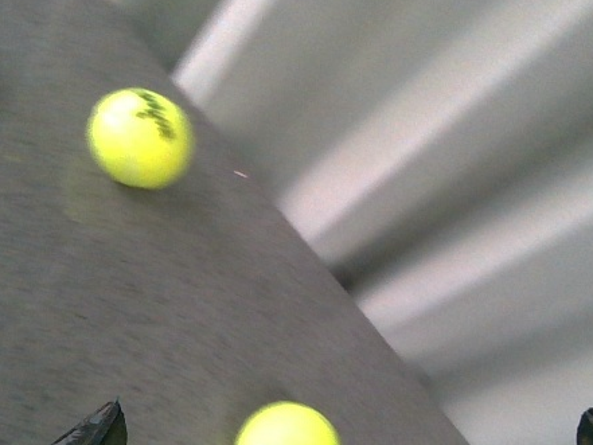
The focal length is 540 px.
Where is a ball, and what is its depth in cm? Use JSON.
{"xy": [139, 132], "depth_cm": 36.0}
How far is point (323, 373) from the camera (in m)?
0.458
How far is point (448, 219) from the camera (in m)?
0.480
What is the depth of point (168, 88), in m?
0.494
